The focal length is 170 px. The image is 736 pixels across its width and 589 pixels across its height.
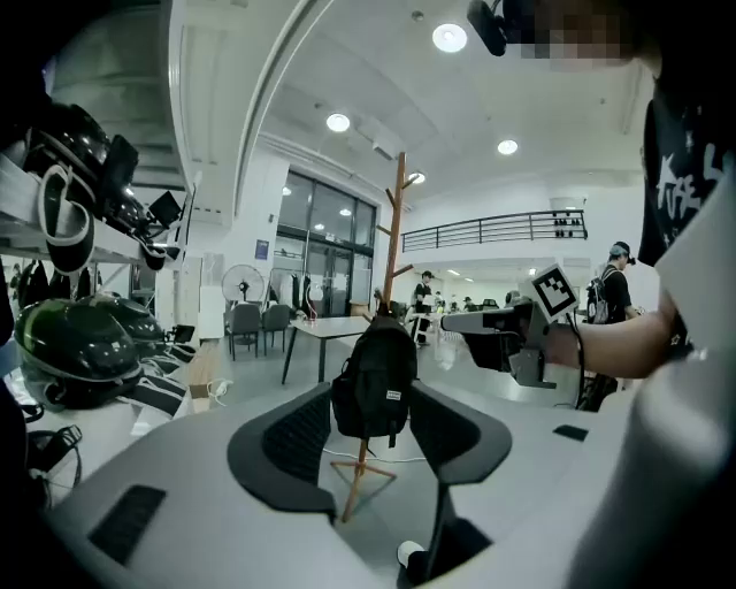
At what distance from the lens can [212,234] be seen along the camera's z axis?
9.754ft

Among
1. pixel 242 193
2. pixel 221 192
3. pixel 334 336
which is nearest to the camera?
pixel 334 336

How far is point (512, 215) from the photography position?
3.941 metres

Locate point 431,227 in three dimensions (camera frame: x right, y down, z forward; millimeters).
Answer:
(2377, -2608, 6030)

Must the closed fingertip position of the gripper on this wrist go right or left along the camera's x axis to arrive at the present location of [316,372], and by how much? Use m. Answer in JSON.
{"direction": "left", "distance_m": 0.708}

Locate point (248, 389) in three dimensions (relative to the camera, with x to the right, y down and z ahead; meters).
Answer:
(-1.270, 0.989, 1.508)

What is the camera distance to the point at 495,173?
13.527 feet

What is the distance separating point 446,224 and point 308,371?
238.64 inches

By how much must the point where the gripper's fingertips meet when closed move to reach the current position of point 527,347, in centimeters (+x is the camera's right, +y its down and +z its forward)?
(20.1, 1.4, 6.7)

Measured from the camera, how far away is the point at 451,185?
5317 millimetres

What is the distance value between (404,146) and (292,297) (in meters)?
5.396

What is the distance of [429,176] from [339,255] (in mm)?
4246

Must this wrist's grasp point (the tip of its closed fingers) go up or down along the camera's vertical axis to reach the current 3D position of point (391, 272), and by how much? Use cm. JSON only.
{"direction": "up", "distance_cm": 15.2}

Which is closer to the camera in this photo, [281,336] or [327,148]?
[281,336]

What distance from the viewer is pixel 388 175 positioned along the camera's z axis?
527.1 cm

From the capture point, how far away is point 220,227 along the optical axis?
3.076 meters

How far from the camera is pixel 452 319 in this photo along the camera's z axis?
23.5cm

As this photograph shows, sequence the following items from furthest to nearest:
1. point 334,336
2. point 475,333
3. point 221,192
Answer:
point 221,192
point 334,336
point 475,333

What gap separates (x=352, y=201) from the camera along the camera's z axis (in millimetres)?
5903

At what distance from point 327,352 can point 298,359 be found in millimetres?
591

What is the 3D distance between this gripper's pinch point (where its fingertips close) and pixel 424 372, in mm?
2645

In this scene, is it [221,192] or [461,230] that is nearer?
[221,192]

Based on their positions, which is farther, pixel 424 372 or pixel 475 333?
pixel 424 372

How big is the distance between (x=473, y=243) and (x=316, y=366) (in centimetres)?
551.6

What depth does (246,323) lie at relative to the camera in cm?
213.2

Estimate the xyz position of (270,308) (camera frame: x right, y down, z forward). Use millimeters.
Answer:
(-1417, 177, 2331)

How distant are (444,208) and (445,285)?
3.049 metres
